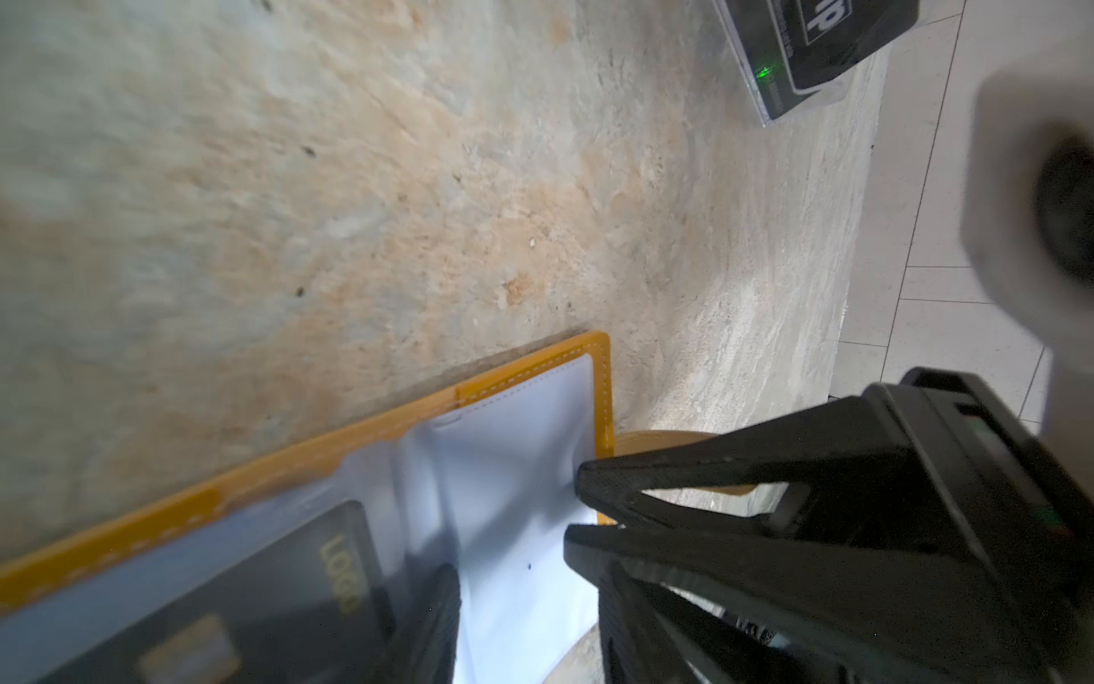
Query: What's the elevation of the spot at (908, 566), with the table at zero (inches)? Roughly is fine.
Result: Its height is 3 inches.
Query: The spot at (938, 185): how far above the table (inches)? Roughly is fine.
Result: Its height is 2 inches.
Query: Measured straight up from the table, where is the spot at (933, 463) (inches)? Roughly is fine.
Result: Its height is 3 inches.
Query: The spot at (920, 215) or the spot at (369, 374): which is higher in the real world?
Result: The spot at (920, 215) is higher.
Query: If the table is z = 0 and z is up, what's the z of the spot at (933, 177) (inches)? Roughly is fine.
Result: It's 2 inches up.
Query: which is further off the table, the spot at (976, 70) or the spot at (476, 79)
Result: It's the spot at (976, 70).
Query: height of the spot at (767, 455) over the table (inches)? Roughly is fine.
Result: It's 2 inches up.
